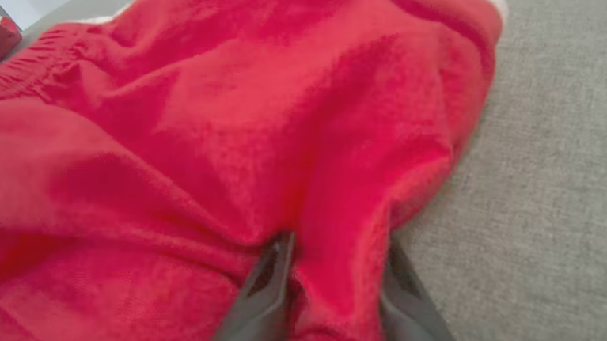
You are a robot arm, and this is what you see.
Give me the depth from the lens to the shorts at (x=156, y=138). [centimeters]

11.4 cm

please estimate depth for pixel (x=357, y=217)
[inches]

3.9 in

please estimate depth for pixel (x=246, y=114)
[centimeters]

10.5 cm

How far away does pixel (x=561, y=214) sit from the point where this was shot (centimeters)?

9.5 cm

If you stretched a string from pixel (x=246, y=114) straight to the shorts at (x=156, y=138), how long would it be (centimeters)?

2.8 cm

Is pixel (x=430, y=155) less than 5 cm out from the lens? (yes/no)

no

